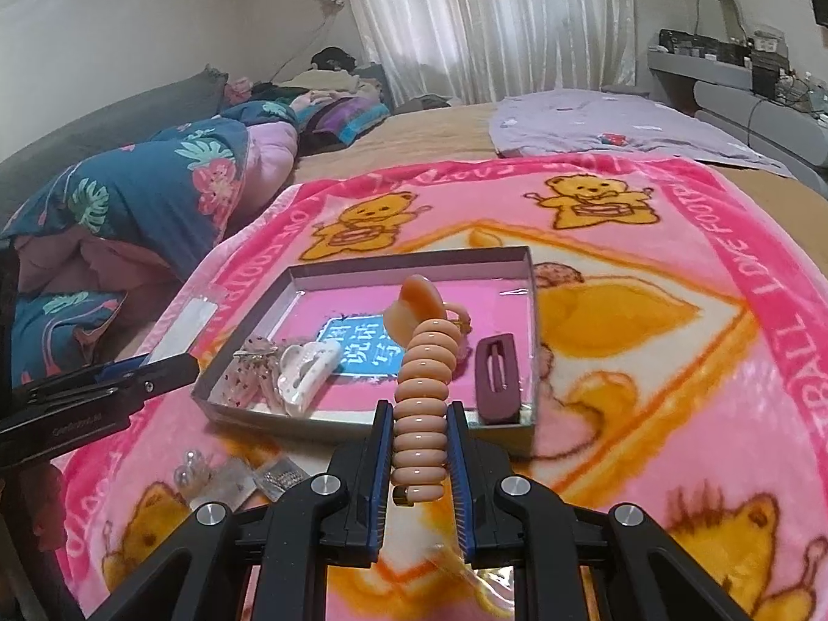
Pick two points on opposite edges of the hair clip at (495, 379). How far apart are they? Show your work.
Actual span ≈ 3.3 cm
Edges: (474, 381), (519, 377)
Span in the image = √((519 − 474)² + (381 − 377)²) = 45 px
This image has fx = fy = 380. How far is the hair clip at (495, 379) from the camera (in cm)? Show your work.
Depth = focal length × actual span / span in the image = 380 × 3.3 / 45 = 27.9 cm
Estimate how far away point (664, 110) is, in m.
0.99
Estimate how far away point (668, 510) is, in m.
0.17
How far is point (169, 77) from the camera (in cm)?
140.9
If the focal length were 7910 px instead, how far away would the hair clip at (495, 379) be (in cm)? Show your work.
Depth = focal length × actual span / span in the image = 7910 × 3.3 / 45 = 580.1 cm
